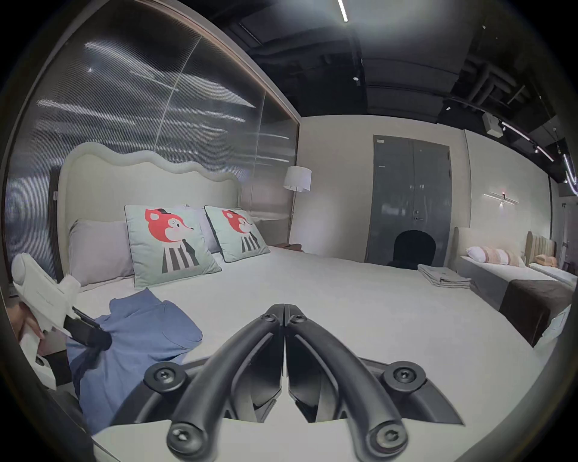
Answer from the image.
<question>the depth at the surface at 145,199? Tell me briefly.</question>
<answer>The depth of the surface at 145,199 is 802mm.</answer>
<question>What's the camera's distance to the surface at 377,220? Use a full sentence.</question>
<answer>The camera sees the surface at 377,220 at a depth of 2524mm.</answer>
<question>distance camera the surface at 149,235
Use a full sentence.</question>
<answer>In camera coordinates, the surface at 149,235 has a depth of 559mm.</answer>
<question>Distance from the surface at 291,284 to the surface at 237,248? Use a full sentence.</question>
<answer>The Euclidean distance from the surface at 237,248 to the surface at 291,284 measures 450mm.</answer>
<question>Which one's further back, the surface at 378,259 or the surface at 291,284? Use a full sentence.</question>
<answer>Seen from the camera, of the surface at 378,259 and the surface at 291,284 the further one is the surface at 378,259.</answer>
<question>Where along the depth axis is the surface at 156,328, counting from the camera? Use a full sentence.</question>
<answer>Relative to the camera, the surface at 156,328 sits at a depth of 290mm.</answer>
<question>From the viewpoint of this shot, is the surface at 237,248 under 800mm away?</question>
<answer>nope</answer>
